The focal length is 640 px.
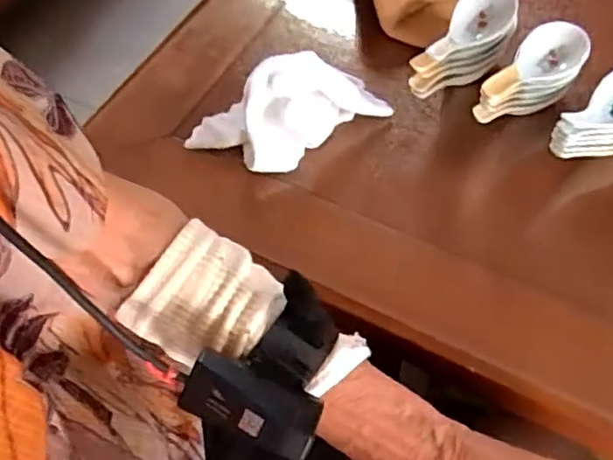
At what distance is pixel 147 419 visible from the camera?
1.342 ft

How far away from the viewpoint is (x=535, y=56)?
0.52 meters

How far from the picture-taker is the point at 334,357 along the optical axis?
356 millimetres

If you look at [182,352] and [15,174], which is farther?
[182,352]

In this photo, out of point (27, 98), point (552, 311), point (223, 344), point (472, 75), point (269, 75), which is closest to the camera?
point (27, 98)

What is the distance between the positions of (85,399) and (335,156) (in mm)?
261

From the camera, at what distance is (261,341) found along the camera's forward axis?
1.155ft

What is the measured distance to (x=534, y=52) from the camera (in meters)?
0.52

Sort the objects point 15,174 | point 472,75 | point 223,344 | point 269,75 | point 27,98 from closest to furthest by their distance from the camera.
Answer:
point 15,174, point 27,98, point 223,344, point 269,75, point 472,75

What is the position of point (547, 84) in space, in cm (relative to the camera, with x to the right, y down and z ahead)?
(18.9, -11.4, 50.3)

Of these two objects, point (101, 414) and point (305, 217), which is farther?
point (305, 217)

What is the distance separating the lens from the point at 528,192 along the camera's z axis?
555 millimetres

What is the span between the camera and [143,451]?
39.4cm

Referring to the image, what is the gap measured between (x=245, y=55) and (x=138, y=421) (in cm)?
35.0

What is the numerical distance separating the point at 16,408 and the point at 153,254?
104 millimetres

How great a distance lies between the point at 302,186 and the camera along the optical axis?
0.50 m

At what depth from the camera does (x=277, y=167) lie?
0.49 metres

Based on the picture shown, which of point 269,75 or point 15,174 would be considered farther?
point 269,75

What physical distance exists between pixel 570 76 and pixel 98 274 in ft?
1.27

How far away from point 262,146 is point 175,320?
7.07 inches

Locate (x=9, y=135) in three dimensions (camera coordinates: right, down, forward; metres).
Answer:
(-0.128, -0.040, 0.275)

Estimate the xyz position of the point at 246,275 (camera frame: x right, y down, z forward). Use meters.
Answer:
(-0.035, 0.027, 0.370)

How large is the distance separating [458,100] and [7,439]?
426 mm
